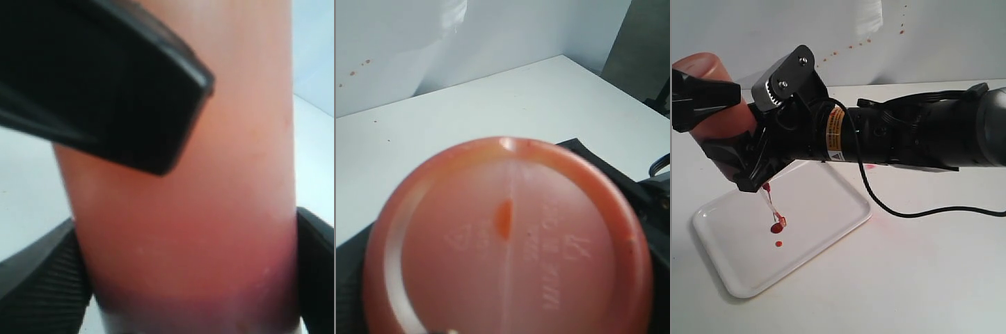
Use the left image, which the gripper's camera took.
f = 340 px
(1) Give the end-effector-frame move to the bottle seen at (188, 209), all three parts. Don't use digits.
Solution: zero centimetres left, three centimetres up, three centimetres back
